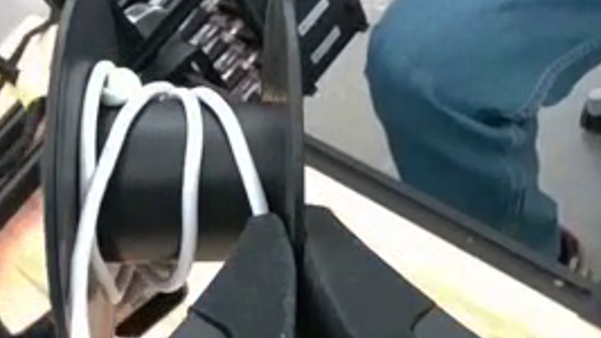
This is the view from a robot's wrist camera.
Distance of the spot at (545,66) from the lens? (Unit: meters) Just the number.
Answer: 0.639
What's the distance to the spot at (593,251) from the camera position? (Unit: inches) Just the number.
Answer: 45.7
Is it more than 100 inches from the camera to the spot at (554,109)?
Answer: Nope.
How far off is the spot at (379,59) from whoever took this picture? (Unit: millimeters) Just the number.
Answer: 669
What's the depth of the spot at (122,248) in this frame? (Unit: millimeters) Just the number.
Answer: 122
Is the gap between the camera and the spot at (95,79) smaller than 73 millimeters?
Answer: Nope.
